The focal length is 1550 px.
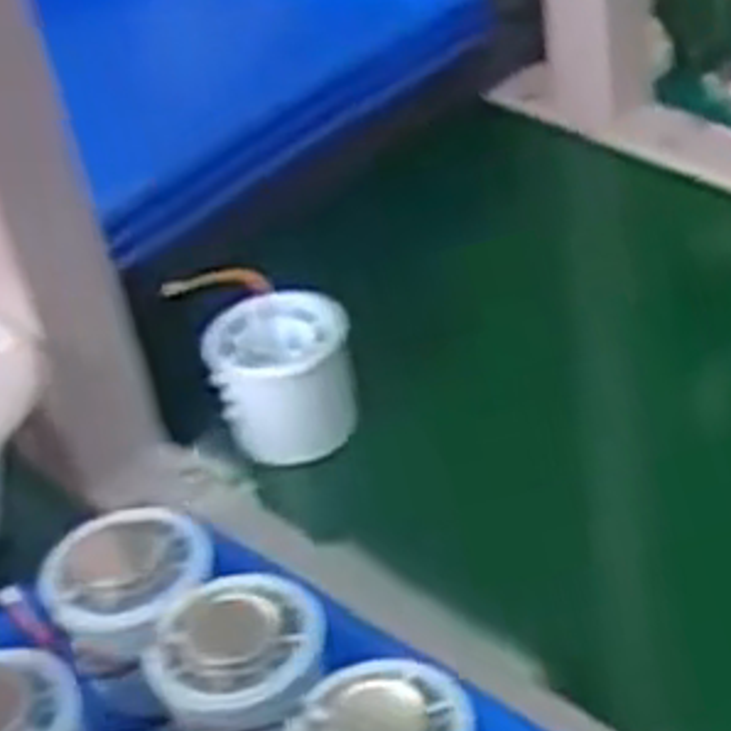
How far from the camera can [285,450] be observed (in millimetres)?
660

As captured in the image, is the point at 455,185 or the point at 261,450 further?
the point at 455,185

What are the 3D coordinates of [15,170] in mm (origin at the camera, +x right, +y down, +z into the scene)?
(-130, -73, 602)

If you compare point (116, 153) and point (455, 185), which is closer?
point (455, 185)

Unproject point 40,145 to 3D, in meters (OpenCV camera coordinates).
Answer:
(-0.122, -0.083, 0.605)

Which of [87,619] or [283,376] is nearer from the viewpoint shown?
[87,619]

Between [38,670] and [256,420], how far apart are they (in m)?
0.167

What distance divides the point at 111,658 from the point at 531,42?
1.480 feet

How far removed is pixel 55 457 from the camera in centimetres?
67.7

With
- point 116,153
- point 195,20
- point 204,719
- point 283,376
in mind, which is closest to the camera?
point 204,719

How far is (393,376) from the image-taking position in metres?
0.903

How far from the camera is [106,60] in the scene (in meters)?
1.008

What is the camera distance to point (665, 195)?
2.606 ft

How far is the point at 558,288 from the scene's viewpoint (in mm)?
855

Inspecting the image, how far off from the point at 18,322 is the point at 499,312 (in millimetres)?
326

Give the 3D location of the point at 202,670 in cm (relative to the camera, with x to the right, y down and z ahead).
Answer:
(-5.2, 9.8, 50.8)

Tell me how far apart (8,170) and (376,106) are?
0.301 metres

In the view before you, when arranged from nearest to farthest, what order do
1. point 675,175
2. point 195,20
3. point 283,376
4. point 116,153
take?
point 283,376, point 675,175, point 195,20, point 116,153

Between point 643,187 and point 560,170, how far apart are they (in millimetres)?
45

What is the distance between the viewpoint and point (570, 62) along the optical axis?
86.9 cm

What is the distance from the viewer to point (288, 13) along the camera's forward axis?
945mm

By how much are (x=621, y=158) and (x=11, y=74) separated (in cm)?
32.9

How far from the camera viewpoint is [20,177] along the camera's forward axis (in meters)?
0.605
